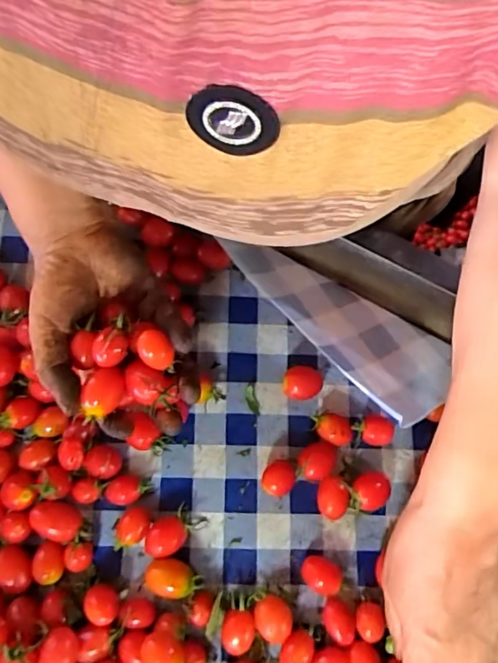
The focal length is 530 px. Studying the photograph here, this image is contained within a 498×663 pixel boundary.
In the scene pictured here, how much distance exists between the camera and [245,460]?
407 mm

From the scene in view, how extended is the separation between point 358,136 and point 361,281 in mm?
211

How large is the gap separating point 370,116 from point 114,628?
1.152 feet

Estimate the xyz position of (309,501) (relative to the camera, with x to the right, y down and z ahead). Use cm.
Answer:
(4.6, 12.8, 40.0)

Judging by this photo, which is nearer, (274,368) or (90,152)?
(90,152)

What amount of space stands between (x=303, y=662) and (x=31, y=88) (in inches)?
14.69

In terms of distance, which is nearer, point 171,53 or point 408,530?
point 171,53

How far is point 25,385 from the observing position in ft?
1.339

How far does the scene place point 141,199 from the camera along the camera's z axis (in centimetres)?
27.4

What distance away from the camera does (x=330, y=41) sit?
0.569 ft

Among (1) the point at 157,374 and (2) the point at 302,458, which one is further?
(2) the point at 302,458

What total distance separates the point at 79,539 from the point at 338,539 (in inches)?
7.32

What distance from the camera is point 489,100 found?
0.604ft

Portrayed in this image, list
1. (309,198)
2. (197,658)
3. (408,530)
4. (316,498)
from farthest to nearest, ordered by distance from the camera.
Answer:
(316,498)
(197,658)
(408,530)
(309,198)

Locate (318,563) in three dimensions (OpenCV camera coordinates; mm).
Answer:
(50, 166, 381)

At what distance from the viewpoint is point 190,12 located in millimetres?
181

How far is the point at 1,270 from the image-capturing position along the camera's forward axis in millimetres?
449

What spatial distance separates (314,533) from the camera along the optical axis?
394 mm

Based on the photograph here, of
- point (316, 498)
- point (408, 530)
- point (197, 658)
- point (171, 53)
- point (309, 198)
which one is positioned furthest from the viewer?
point (316, 498)

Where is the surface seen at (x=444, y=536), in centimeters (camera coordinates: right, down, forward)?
(11.0, 11.6, 30.0)

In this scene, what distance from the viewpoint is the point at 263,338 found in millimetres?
437

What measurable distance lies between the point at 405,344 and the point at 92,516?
26.5cm

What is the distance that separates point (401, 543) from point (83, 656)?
0.735 ft
